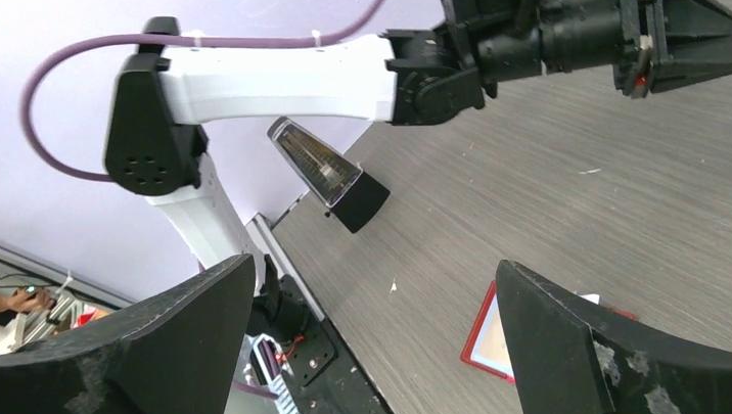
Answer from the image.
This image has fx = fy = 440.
the point at <87, 347> vs the point at <181, 225>, which is further away the point at <181, 225>
For this image, determine the depth of the point at <186, 236>. Report lengths in inches. Round it. approximately 18 in
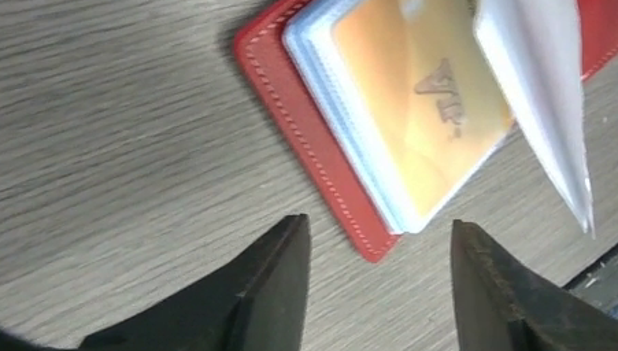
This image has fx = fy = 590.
the point at <219, 302> vs the point at <262, 203>, which is further away the point at <262, 203>
For this image, determine the depth of the point at <133, 25>. Report lengths in inches. Round it. approximately 6 in
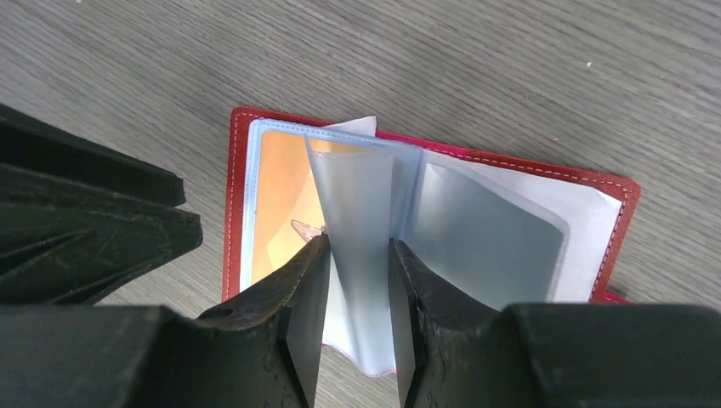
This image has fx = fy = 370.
the point at <298, 171> vs the point at <623, 236>, which is further away the point at <298, 171>
For this image, determine the depth of the point at <430, 73>. Report lengths in inches. Round it. approximately 5 in
